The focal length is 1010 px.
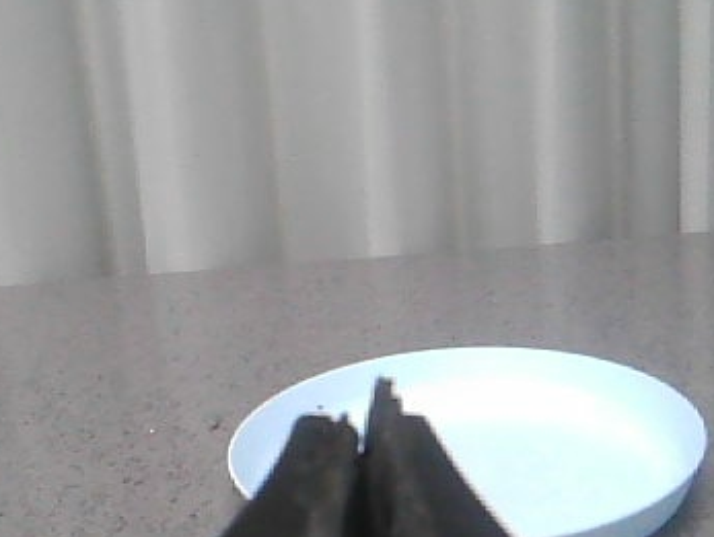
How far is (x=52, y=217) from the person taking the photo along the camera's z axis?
0.794 metres

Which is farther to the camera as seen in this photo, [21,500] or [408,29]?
[408,29]

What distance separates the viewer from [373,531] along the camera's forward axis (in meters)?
0.106

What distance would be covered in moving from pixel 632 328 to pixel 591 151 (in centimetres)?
23.3

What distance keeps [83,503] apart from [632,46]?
0.534 meters

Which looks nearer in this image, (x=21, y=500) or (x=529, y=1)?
(x=21, y=500)

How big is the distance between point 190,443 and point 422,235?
361 mm

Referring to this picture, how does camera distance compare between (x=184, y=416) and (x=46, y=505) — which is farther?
(x=184, y=416)

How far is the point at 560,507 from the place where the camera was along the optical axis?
0.373 m

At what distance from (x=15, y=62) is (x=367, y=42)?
0.869ft

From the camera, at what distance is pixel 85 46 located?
76.8 centimetres

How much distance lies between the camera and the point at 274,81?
0.768m

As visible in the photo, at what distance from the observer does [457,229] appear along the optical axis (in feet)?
2.588

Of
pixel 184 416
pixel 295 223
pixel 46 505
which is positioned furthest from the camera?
pixel 295 223

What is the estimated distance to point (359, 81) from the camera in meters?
0.750

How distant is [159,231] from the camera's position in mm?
786

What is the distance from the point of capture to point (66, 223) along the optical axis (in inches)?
31.37

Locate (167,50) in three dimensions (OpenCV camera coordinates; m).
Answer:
(-0.139, -0.160, 0.740)

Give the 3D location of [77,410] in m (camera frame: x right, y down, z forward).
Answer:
(-0.142, 0.072, 0.514)

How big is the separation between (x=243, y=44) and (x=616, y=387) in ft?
1.427

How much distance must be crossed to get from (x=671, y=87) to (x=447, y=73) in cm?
16.9

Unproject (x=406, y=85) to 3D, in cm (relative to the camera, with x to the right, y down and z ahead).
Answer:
(3.7, -13.7, 75.2)

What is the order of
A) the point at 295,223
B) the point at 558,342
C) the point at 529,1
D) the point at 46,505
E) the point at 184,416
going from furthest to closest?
the point at 295,223 → the point at 529,1 → the point at 558,342 → the point at 184,416 → the point at 46,505
